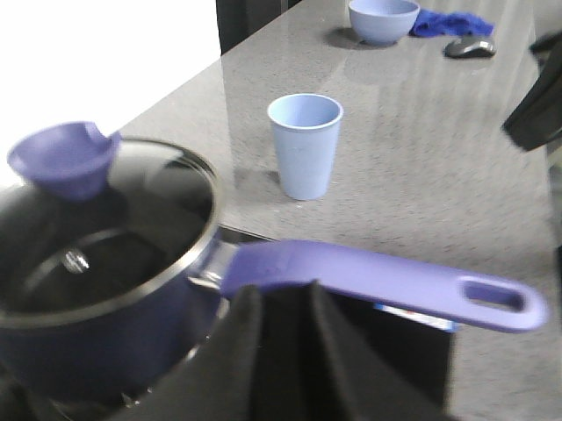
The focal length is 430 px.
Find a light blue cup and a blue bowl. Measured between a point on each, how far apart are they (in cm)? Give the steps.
Light blue cup: pixel (305, 118), depth ≈ 52.8 cm
Blue bowl: pixel (381, 22), depth ≈ 88.1 cm
Gap across the image ≈ 30.8 cm
Depth gap = 88.1 - 52.8 = 35.3 cm
Distance = √(gap across the image² + depth gap²) = √(30.8² + 35.3²) = 46.8 cm
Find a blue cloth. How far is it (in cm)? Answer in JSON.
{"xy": [432, 24], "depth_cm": 98.6}
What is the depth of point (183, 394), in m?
0.063
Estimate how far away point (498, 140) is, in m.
0.631
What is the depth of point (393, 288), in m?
0.173
